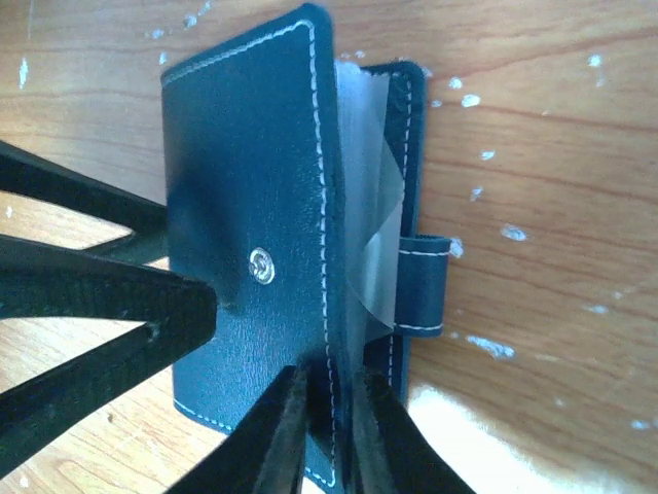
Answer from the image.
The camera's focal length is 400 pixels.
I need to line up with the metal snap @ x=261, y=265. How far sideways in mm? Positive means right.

-18

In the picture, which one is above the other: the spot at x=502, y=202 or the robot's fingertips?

the spot at x=502, y=202

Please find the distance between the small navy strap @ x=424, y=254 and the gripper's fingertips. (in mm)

37

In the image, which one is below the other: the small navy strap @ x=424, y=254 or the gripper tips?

the gripper tips

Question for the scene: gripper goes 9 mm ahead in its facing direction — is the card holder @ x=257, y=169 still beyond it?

yes

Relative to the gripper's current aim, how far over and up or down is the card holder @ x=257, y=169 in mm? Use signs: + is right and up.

(-18, 45)

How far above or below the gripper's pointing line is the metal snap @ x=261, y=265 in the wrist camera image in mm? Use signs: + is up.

24

